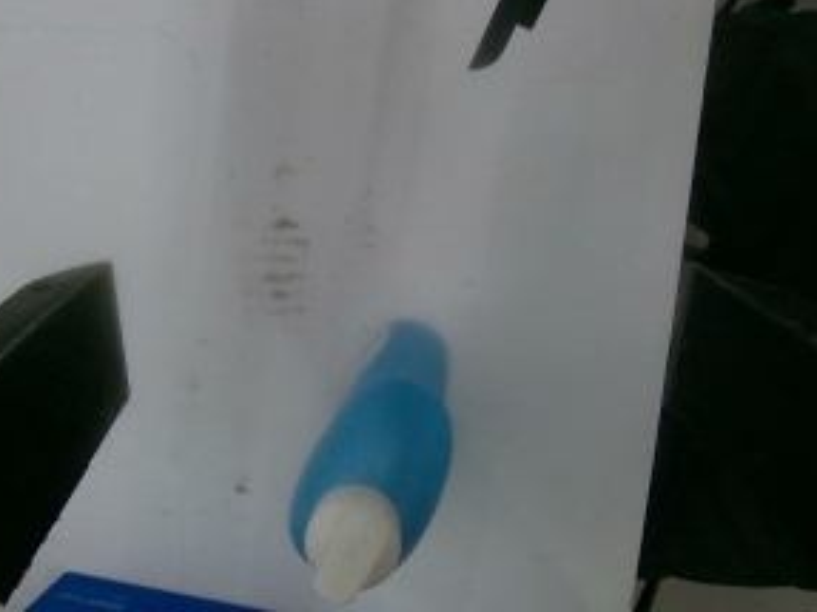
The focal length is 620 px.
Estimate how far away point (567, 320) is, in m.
0.373
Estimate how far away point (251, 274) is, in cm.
39.9
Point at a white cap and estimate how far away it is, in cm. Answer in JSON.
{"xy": [351, 533], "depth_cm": 20.4}
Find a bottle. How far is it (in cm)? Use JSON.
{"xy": [371, 479], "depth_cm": 22.1}
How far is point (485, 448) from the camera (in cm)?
38.9
